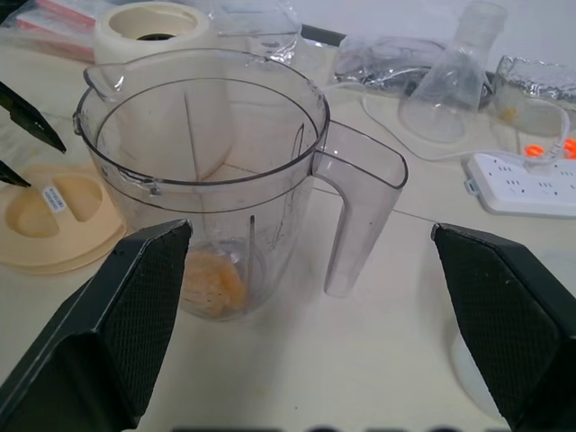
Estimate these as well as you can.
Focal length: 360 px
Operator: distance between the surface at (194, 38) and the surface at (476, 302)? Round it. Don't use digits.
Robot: fourteen inches
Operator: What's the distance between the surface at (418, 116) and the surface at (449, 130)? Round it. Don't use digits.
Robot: two inches
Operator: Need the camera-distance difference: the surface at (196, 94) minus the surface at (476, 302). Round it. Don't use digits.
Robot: seven inches
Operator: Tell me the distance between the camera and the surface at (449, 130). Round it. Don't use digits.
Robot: twenty inches
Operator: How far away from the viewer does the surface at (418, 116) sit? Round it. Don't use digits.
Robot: twenty-one inches
